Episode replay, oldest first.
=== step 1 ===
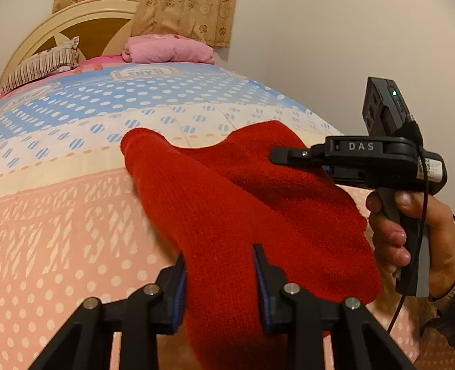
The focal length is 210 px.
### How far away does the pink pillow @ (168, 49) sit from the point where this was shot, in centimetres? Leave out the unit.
97.8

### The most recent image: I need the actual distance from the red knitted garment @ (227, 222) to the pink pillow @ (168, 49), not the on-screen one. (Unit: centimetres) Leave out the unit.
123.1

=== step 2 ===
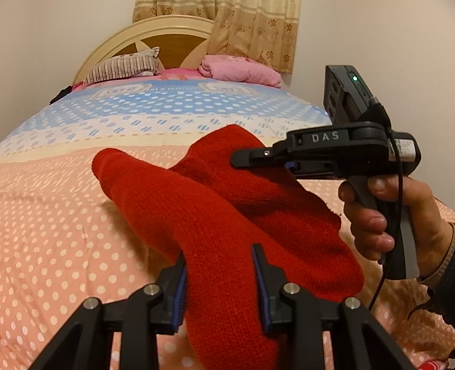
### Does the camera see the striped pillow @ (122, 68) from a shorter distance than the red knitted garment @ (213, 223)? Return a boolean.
False

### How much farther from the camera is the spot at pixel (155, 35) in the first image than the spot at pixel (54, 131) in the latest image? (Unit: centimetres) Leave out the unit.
70.7

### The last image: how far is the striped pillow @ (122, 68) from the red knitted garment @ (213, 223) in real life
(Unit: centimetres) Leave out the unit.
163.1

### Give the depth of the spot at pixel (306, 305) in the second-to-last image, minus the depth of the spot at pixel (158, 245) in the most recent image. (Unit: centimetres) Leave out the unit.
-6.1

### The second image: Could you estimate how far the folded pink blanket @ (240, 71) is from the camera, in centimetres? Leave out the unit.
126.4

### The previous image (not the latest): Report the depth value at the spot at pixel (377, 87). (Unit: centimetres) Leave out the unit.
14.3

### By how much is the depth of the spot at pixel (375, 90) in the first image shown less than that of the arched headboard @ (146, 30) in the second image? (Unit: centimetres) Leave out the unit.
114.3

